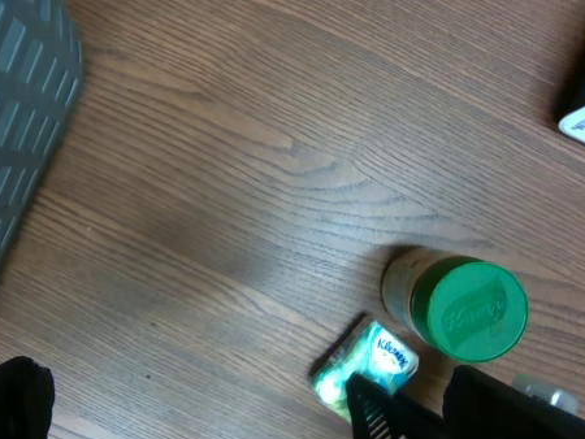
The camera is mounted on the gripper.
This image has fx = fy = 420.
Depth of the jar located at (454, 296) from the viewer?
Looks like 10.3 in.
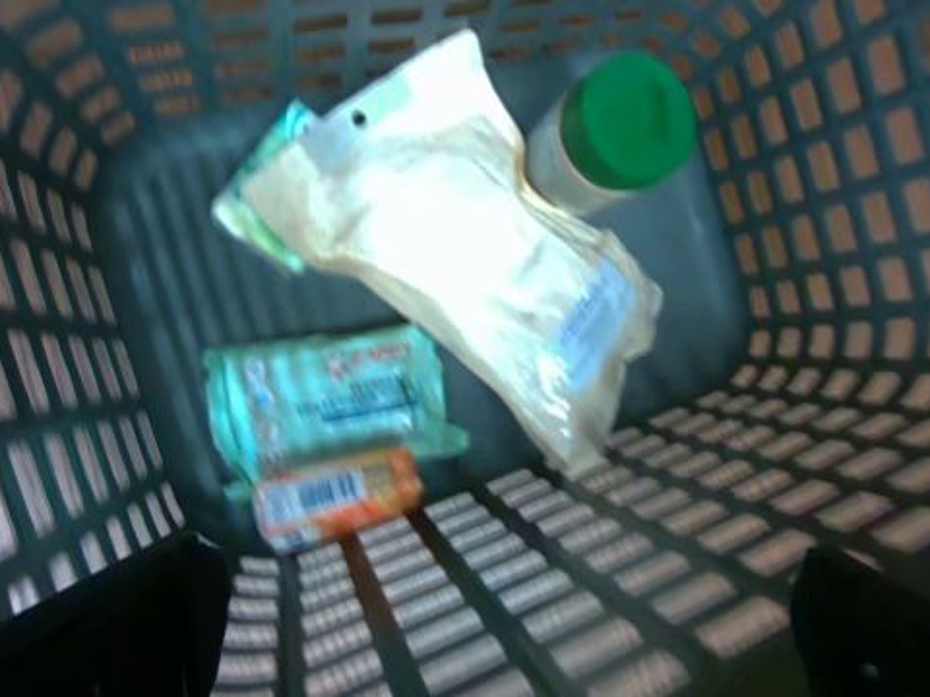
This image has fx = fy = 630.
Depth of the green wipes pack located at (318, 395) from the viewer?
Looks like 12.7 in.
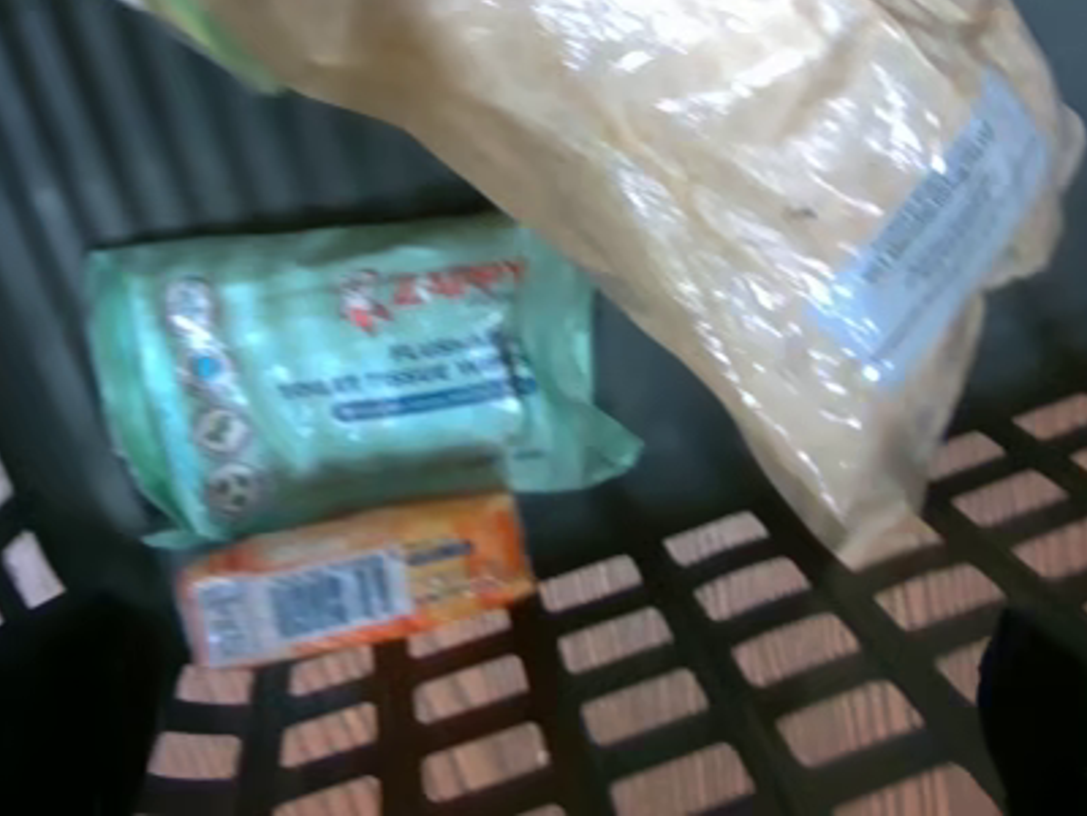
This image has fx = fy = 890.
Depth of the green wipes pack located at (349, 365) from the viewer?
Looks like 8.4 in.
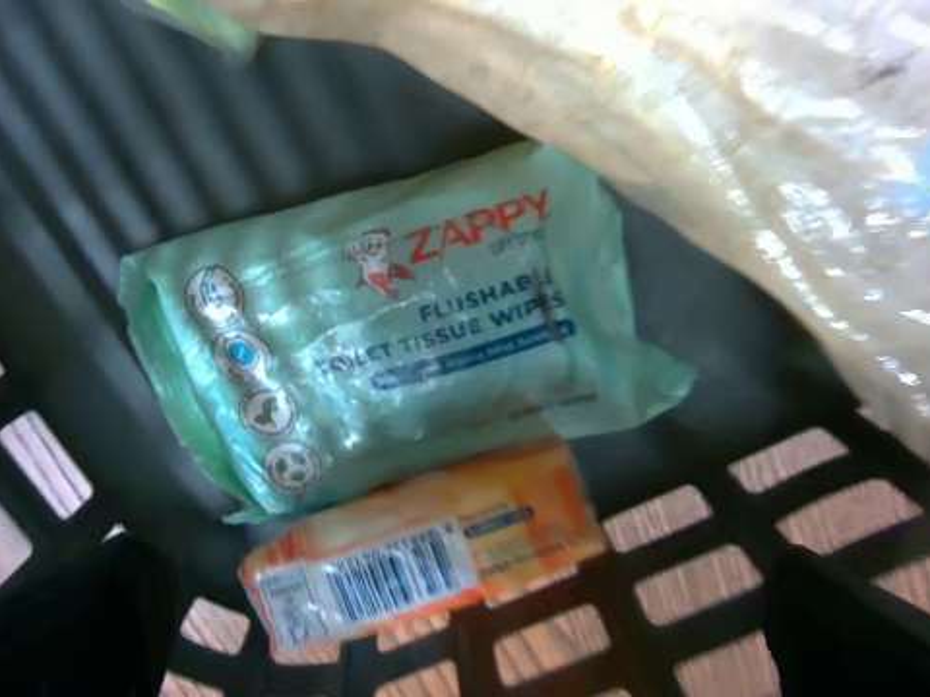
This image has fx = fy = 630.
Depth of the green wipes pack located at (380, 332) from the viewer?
Looks like 5.8 in.
